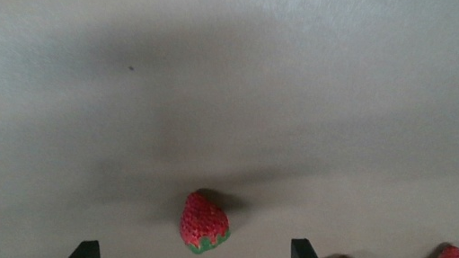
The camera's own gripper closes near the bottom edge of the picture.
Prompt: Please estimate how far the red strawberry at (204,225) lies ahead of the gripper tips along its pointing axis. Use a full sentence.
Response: The approach-axis offset between the TCP and the red strawberry at (204,225) is 0.050 m.

